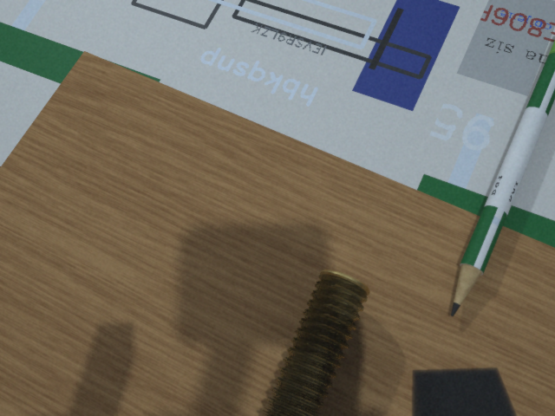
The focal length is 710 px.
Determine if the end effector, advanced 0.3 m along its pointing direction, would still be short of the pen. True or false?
false
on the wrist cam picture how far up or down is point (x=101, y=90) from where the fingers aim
up: 0.009 m
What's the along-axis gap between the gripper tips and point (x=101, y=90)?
0.222 m
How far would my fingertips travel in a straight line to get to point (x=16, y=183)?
0.225 m
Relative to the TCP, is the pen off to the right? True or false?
true
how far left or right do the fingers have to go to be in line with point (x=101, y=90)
left: 0.080 m
